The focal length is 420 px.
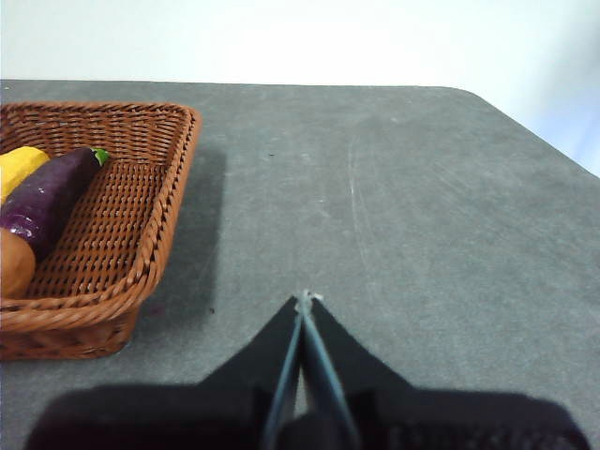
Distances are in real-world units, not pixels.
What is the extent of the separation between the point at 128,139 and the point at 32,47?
0.375 m

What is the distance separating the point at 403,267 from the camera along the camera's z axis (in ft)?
1.100

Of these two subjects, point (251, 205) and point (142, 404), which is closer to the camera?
point (142, 404)

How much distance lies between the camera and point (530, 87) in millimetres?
787

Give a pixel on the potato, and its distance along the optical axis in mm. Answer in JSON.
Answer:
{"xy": [14, 264], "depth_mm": 238}

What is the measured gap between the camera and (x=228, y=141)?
513 mm

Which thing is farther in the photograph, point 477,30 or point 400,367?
point 477,30

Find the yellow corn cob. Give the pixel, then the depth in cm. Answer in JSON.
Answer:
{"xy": [17, 167], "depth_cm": 32.5}

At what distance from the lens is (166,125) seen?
41.5cm

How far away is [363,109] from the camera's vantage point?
2.128ft

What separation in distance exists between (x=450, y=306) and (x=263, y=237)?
0.513 ft

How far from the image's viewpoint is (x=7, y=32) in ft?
2.029

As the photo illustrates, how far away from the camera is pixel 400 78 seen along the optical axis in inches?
29.32

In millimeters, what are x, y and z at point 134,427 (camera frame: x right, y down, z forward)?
(-21, 25, 52)

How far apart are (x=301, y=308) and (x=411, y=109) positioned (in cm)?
60.9

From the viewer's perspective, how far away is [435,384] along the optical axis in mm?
249

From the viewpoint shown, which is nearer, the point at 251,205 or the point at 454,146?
the point at 251,205

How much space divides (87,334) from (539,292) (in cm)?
30.7

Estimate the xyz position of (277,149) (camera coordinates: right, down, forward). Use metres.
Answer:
(-0.035, -0.089, 0.505)

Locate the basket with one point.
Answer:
(141,234)

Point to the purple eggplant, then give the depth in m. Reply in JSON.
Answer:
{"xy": [47, 199], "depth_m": 0.292}
